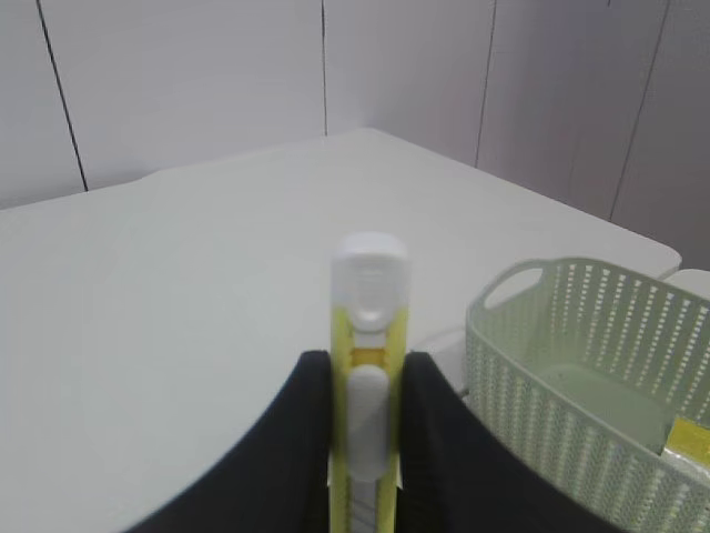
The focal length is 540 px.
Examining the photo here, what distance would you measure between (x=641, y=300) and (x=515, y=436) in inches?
5.92

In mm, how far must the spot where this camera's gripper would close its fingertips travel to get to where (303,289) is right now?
423

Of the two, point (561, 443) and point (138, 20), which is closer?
point (561, 443)

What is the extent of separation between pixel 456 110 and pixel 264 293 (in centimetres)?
73.4

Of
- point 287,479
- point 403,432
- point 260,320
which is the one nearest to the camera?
point 287,479

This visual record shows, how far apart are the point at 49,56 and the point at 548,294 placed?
652mm

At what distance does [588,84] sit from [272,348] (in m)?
1.18

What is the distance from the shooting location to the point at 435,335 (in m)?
0.48

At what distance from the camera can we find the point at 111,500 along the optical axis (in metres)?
0.34

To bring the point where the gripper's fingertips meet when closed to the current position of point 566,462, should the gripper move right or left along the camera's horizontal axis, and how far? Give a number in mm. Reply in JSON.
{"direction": "right", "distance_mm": 114}

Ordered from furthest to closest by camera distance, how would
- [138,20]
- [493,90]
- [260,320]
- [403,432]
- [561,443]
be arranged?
[493,90], [138,20], [260,320], [561,443], [403,432]

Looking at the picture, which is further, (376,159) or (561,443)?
(376,159)

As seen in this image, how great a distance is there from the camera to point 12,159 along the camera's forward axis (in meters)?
0.71

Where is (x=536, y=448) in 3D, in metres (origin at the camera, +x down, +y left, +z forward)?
(0.117, -0.106, 0.322)

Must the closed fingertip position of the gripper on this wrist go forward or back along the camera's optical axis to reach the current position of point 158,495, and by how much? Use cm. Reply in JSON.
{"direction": "forward", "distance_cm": 22.0}

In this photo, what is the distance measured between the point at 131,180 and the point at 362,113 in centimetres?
41.4

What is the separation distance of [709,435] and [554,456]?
13.7 centimetres

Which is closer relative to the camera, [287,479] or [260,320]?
[287,479]

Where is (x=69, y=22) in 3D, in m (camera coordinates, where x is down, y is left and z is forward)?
(-0.279, 0.356, 0.683)

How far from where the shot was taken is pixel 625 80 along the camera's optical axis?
1.41m

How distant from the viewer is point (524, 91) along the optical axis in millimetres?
1214

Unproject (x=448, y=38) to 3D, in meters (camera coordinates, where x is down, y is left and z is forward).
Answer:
(-0.393, -0.174, 1.029)

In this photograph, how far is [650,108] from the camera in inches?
57.18

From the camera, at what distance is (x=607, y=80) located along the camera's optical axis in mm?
1368

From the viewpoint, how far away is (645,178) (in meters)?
1.54

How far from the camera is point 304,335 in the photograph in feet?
1.56

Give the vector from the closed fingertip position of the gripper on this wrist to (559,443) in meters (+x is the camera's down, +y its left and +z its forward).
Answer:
(0.076, -0.110, 0.181)
